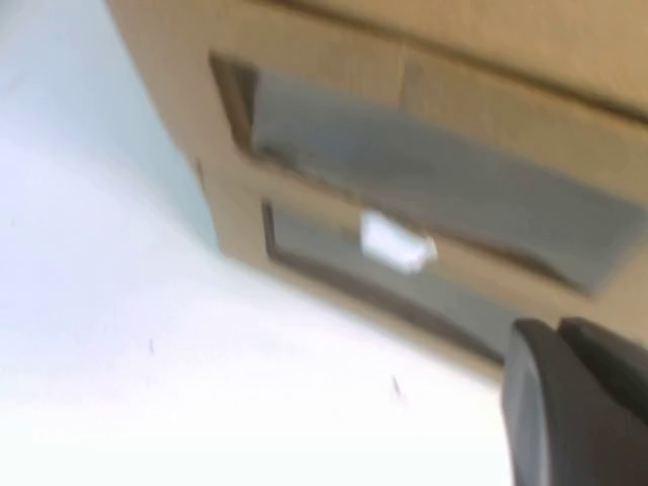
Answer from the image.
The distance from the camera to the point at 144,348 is 40.5 centimetres.
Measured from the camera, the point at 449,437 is 37.1 centimetres away.
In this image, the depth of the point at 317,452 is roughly 37.0 centimetres.
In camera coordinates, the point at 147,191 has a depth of 46.7 centimetres.
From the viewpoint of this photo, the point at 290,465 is 36.7 centimetres away.
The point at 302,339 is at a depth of 40.5 centimetres.
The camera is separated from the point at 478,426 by 37.3 centimetres.
